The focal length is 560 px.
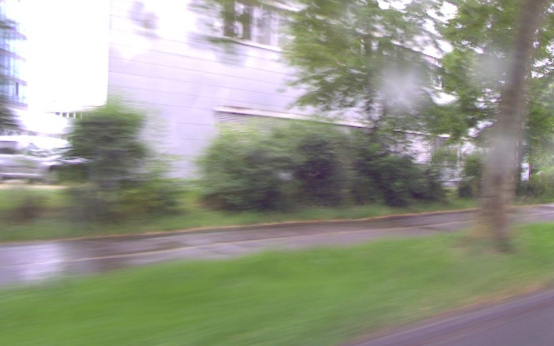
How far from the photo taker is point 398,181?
1812 cm

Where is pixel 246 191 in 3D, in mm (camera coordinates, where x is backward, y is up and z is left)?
(-14743, -463, 766)

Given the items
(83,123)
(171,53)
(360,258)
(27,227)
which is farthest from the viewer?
(171,53)

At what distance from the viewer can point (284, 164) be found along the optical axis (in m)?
15.9

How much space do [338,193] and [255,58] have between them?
33.8 ft

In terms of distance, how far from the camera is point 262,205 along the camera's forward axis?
15.2m

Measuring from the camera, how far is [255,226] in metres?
13.8

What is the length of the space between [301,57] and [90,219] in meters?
5.70

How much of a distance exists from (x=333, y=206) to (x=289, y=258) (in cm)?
799

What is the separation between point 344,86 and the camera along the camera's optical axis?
753 inches

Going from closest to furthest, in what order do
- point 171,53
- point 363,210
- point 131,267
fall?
1. point 131,267
2. point 363,210
3. point 171,53

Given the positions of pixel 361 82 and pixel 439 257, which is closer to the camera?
pixel 439 257

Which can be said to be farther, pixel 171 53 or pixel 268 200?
pixel 171 53

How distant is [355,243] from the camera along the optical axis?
988cm

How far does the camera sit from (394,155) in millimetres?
18359

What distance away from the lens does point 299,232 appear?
12.4 metres

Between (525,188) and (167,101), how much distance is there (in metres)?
16.7

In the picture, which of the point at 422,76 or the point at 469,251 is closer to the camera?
the point at 469,251

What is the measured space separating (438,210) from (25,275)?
1450 cm

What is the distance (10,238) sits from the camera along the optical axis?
414 inches

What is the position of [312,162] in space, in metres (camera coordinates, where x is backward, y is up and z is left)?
(-16.39, 0.31, -1.07)

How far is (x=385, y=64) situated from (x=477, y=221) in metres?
10.2

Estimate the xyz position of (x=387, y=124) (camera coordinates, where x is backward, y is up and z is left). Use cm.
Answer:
(-2204, 188, -444)
